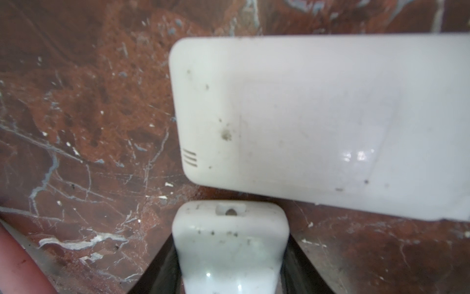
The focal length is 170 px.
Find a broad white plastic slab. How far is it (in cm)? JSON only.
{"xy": [234, 236], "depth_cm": 7.3}
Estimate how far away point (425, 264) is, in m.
0.084
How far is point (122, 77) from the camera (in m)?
0.075
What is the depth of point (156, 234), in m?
0.118
